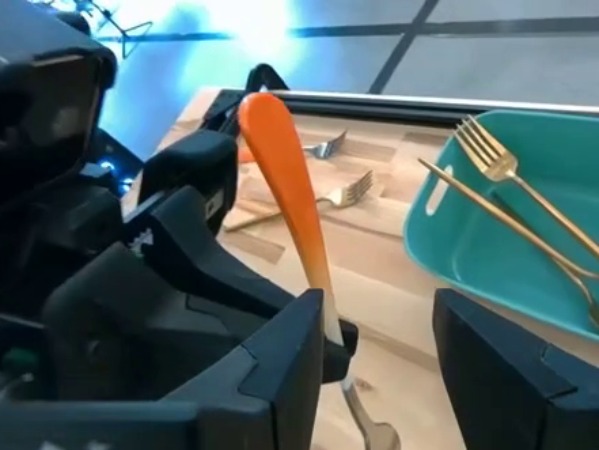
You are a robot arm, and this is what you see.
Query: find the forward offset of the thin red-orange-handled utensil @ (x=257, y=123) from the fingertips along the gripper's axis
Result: 1.1 cm
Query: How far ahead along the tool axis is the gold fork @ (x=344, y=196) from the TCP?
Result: 38.9 cm
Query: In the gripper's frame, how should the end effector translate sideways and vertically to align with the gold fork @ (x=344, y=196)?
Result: 1.4 cm left and 7.6 cm down
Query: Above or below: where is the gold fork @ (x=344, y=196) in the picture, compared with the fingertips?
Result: above
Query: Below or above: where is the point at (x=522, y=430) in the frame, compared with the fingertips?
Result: below
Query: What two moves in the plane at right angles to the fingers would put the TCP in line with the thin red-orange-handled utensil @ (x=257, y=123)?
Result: 3.2 cm left and 4.4 cm up
